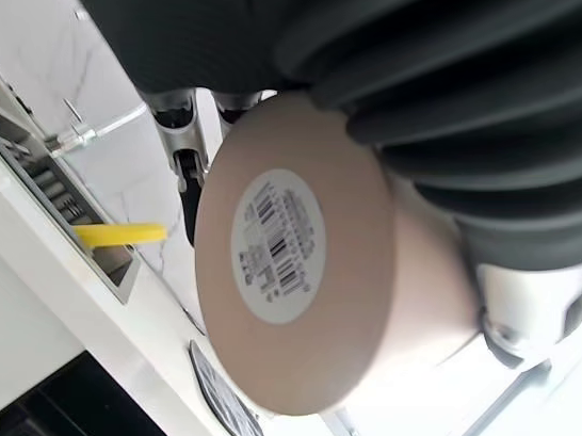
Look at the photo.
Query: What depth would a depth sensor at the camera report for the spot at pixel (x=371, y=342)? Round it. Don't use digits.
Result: Seven centimetres.
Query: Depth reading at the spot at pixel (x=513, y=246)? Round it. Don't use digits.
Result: Six centimetres.
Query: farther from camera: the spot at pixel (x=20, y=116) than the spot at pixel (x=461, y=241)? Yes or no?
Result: Yes.
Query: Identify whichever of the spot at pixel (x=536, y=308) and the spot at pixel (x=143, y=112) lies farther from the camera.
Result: The spot at pixel (x=143, y=112).
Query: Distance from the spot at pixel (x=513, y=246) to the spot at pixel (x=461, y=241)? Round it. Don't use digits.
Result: One centimetre.
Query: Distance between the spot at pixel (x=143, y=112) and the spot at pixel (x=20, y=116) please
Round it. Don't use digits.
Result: Twenty-seven centimetres.
